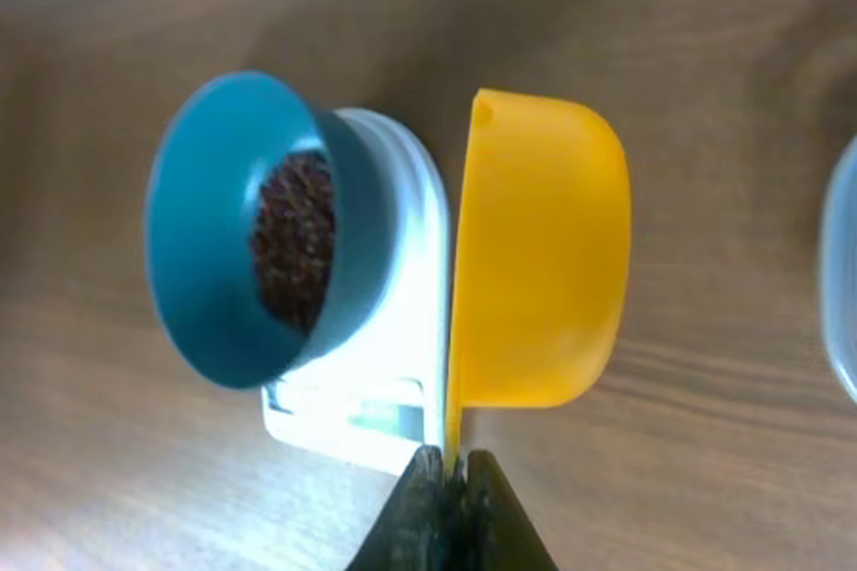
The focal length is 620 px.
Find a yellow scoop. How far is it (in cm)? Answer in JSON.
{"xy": [541, 251], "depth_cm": 9.7}
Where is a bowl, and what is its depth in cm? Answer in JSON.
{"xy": [245, 121], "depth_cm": 36.6}
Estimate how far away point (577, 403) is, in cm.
32.7
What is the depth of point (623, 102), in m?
0.317
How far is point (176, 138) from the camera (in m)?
0.364
